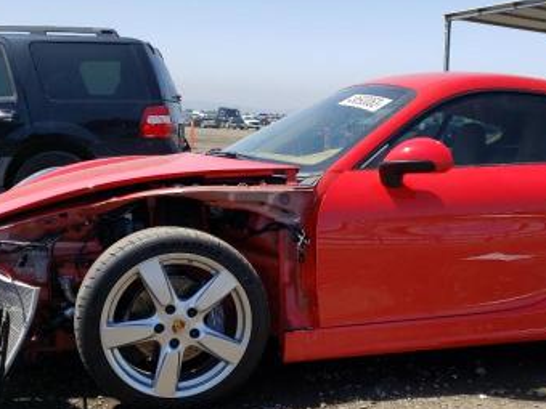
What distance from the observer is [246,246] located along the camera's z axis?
353 centimetres

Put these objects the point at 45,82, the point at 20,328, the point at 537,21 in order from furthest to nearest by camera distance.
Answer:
the point at 537,21, the point at 45,82, the point at 20,328

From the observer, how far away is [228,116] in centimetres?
6378

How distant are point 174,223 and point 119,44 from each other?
4560 mm

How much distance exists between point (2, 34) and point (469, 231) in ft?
19.1

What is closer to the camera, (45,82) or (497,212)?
(497,212)

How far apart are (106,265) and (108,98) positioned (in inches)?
187

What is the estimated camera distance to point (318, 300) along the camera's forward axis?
3.28 m

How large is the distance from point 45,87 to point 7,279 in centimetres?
484

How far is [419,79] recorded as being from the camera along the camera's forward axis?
153 inches

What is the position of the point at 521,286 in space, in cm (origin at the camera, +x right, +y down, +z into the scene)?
(115, 38, 348)

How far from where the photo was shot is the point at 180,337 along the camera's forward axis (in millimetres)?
3158

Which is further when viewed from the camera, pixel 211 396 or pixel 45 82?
pixel 45 82

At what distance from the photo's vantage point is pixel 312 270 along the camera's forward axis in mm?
3275

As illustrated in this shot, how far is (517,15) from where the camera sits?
1678 centimetres

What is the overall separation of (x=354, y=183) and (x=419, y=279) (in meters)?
0.51

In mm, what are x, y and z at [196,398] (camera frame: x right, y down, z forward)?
(-312, 797, 3157)

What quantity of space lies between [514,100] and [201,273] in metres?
1.75

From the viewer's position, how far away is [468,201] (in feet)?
11.2

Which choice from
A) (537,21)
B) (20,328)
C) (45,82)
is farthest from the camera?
(537,21)

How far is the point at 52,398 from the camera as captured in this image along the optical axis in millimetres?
3320

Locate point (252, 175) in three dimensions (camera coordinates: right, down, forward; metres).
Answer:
(-0.08, -0.12, 3.41)

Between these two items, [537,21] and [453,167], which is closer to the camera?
[453,167]
